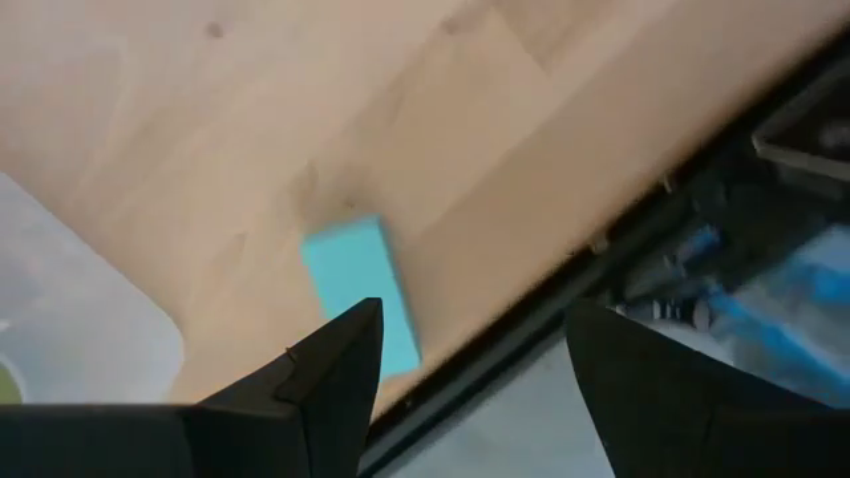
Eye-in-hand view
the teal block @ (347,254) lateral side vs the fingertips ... Left
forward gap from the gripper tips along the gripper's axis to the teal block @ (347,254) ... 6 cm
